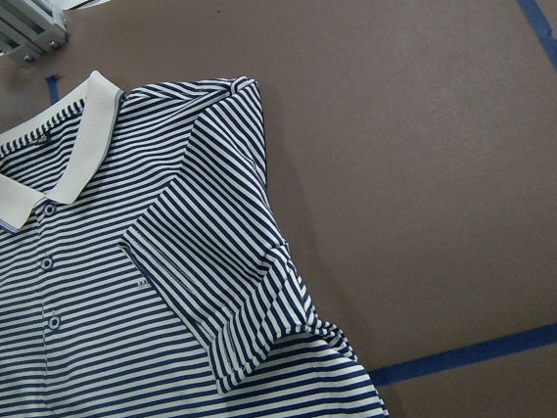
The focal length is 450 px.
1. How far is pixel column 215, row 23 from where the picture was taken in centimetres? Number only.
40.1
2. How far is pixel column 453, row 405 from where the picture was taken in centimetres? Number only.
25.8
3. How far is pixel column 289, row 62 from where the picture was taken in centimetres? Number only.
36.3
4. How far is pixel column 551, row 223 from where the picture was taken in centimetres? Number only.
26.7
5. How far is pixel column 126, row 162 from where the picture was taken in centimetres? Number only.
38.5
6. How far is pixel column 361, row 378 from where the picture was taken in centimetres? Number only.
26.6
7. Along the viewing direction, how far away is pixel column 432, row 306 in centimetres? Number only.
27.6
